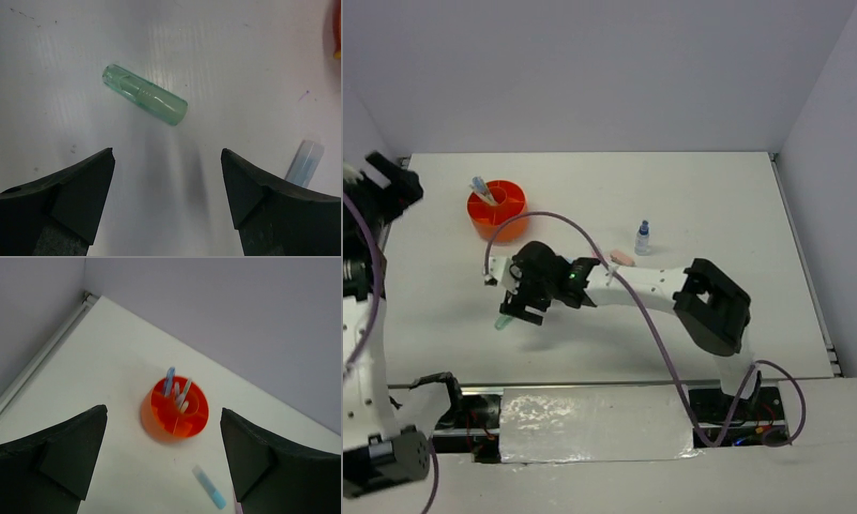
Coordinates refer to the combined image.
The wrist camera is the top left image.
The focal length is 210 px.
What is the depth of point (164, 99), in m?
0.20
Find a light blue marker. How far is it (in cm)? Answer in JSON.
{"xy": [305, 163], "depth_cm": 22.5}
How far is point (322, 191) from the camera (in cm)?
24.5
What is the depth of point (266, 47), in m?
0.22
